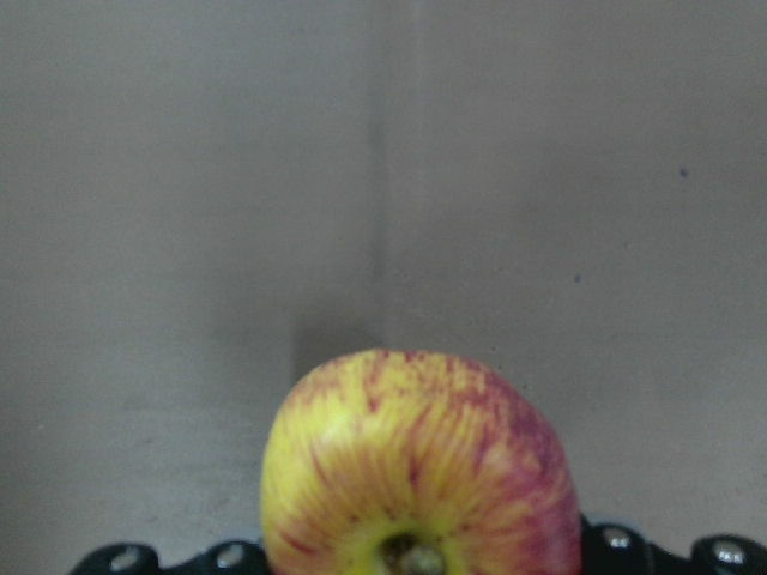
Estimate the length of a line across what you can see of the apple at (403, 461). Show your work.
Real span ≈ 5.8 cm
Edges: (263, 461), (566, 461)
Apparent span = 566 − 263 = 303 px
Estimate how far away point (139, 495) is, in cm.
16.1
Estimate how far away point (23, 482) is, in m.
0.161
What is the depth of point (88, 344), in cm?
16.2
